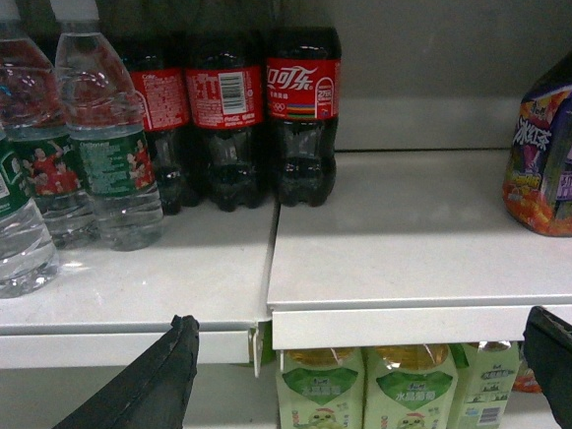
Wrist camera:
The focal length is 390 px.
Relative to the green label at pixel column 116, row 163, the red label at pixel column 302, row 87 is on the right in the image.
Sliding the red label at pixel column 302, row 87 over to the green label at pixel column 116, row 163 would move it in the image in this vertical direction: down.
